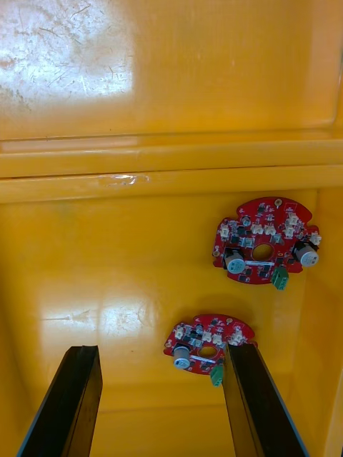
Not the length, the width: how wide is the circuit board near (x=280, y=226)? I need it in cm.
Roughly 8.5 cm.
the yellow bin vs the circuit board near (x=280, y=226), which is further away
The circuit board.
